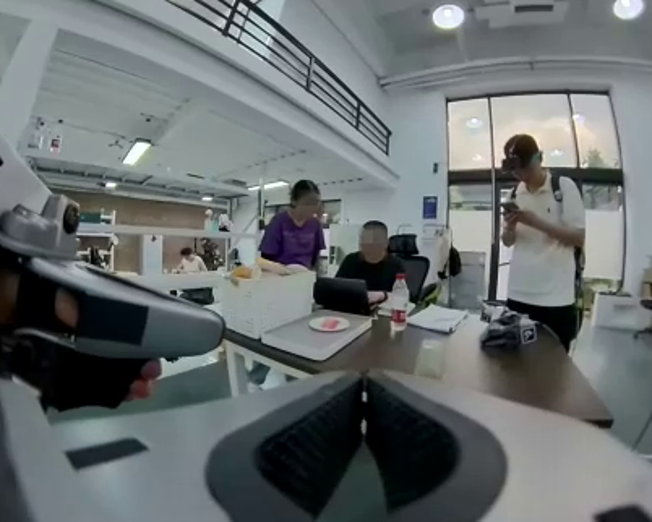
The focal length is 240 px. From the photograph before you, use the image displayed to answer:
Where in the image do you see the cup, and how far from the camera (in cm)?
[432,357], 53.9 cm

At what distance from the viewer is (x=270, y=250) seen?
5.207 feet

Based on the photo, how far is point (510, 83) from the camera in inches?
124.14

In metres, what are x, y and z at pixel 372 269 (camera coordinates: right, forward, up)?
(0.293, 1.537, -0.059)

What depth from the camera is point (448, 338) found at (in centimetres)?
81.0

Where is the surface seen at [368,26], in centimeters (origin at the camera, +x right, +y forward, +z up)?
(62.0, 336.8, 433.9)

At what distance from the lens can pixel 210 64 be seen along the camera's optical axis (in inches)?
63.84

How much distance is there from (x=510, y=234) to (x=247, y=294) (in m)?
1.245

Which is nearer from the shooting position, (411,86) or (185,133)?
(185,133)

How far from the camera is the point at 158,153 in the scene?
123.27 inches

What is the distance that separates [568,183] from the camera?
770mm

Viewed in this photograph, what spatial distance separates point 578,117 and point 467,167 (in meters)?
2.486

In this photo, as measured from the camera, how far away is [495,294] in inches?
150.44

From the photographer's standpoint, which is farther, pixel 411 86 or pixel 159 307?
pixel 411 86

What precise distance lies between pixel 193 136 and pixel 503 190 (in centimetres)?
521.3

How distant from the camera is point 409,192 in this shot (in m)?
4.452

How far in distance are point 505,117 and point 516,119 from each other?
9.02 inches

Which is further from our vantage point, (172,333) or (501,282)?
(501,282)
